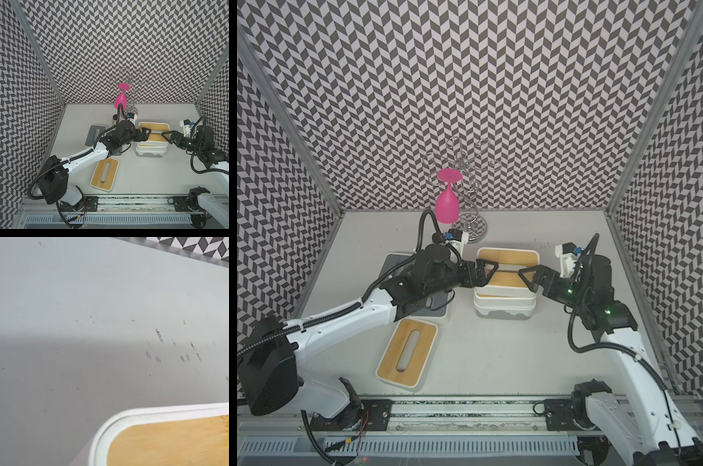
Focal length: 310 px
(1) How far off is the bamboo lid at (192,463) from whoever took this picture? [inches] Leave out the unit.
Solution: 4.6
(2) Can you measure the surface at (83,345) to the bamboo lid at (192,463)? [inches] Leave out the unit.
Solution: 11.9
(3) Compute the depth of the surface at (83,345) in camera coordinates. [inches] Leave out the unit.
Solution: 16.2
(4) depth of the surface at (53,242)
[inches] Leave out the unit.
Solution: 19.6
